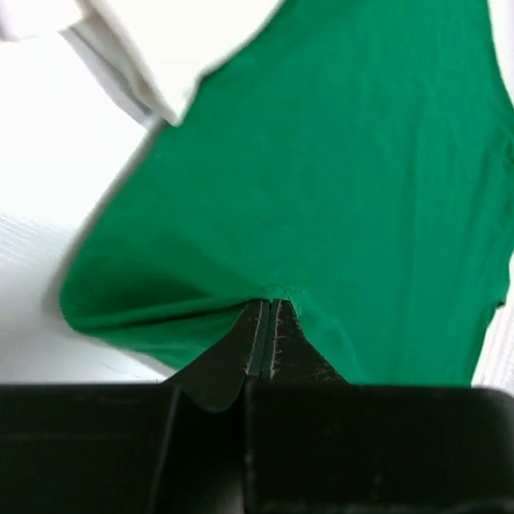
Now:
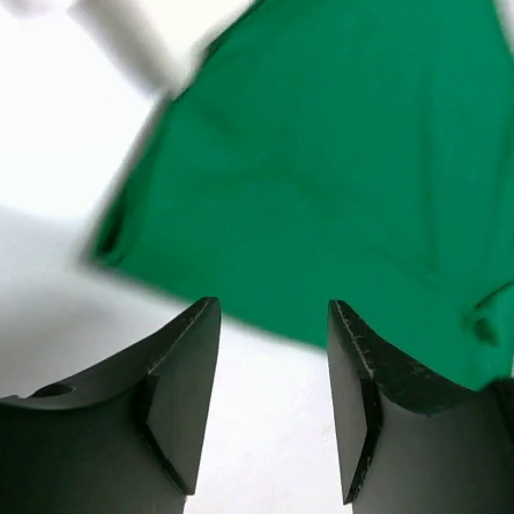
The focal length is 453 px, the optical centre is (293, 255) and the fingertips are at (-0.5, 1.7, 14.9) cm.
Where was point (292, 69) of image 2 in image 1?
[292, 92]
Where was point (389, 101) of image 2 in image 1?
[382, 124]
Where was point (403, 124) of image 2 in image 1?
[393, 147]
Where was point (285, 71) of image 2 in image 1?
[286, 94]
